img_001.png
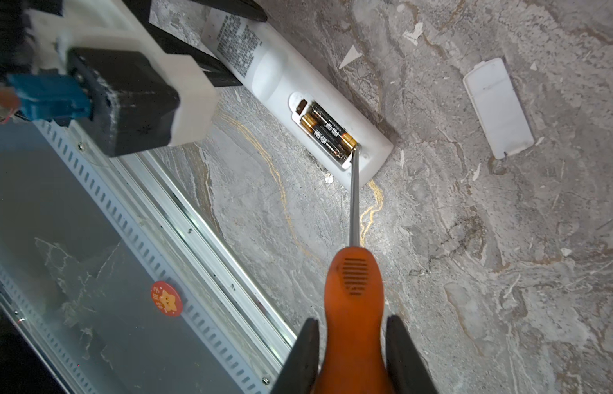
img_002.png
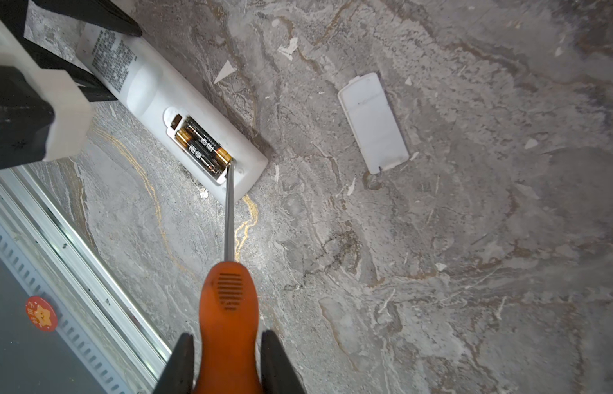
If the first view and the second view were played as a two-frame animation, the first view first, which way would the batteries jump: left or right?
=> Left
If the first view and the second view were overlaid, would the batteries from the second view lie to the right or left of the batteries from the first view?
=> Left
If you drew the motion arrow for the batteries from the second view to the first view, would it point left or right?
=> Right
